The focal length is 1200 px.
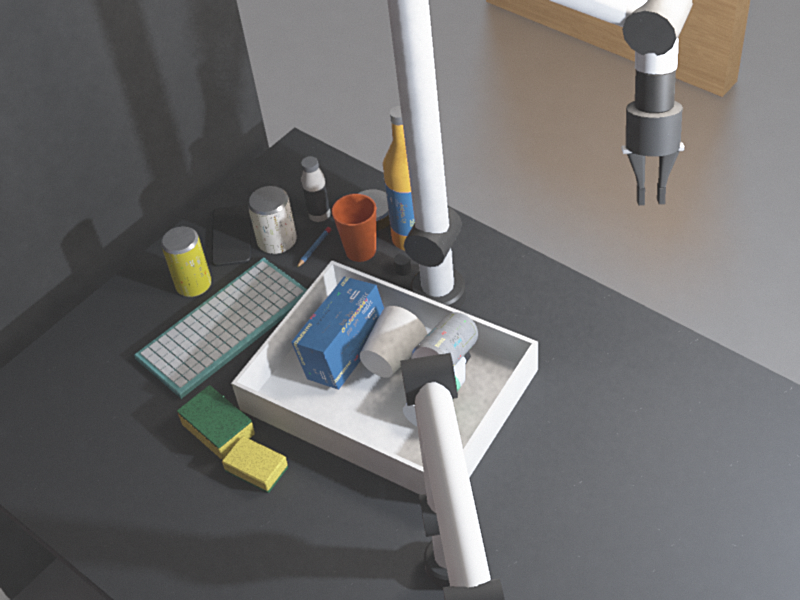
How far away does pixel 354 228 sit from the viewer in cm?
212.0

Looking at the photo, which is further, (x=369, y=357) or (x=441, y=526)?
(x=369, y=357)

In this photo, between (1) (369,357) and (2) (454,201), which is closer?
(1) (369,357)

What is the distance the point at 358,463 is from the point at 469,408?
0.673ft

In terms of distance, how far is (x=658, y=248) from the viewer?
3.12m

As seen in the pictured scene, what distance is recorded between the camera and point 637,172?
1718mm

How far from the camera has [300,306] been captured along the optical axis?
2051mm

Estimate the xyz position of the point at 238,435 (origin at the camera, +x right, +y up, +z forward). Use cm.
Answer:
(-26.0, -21.8, 193.6)

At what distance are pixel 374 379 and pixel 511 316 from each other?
267 millimetres

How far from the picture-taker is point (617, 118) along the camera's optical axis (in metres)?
3.46

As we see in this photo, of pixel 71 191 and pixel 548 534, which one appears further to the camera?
pixel 71 191

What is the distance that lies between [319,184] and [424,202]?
1.165ft

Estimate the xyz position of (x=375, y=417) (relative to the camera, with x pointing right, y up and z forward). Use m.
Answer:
(-0.040, -0.192, 1.969)

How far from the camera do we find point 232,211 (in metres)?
2.30

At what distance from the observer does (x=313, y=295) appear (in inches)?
81.83

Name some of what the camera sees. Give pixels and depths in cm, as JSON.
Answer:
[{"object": "can", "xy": [449, 338], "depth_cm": 189.8}, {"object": "bottle", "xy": [314, 190], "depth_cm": 221.6}]

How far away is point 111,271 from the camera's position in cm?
238.9

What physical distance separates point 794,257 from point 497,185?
0.81 m
